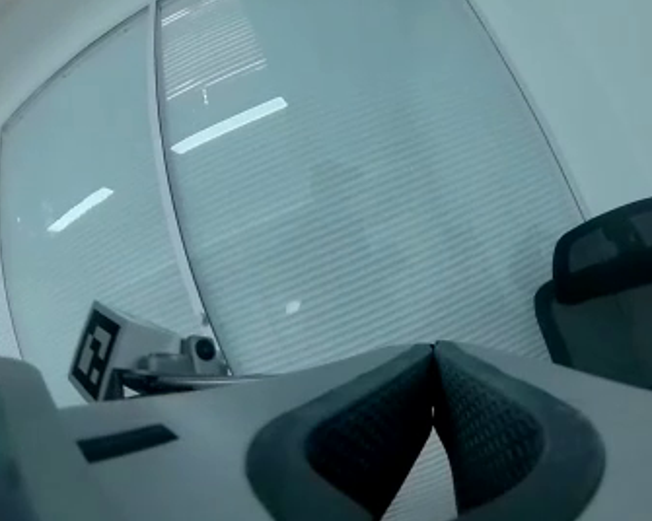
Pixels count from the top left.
What distance is the point at <218, 420> from the camera at?
[A] 6.9 cm
[B] 4.2 cm
=> [A] 6.9 cm
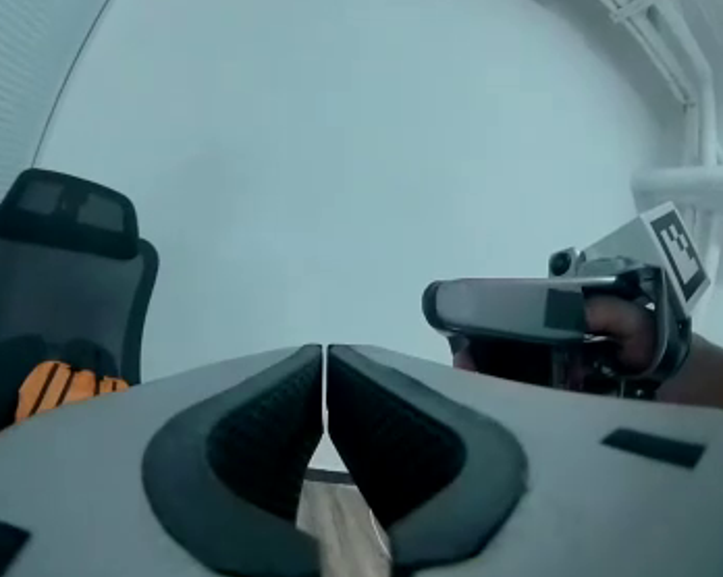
What distance is the point at <229, 11> from the camera at?
[A] 26.2 cm
[B] 113.1 cm
[C] 69.5 cm
[D] 42.7 cm
=> [C] 69.5 cm
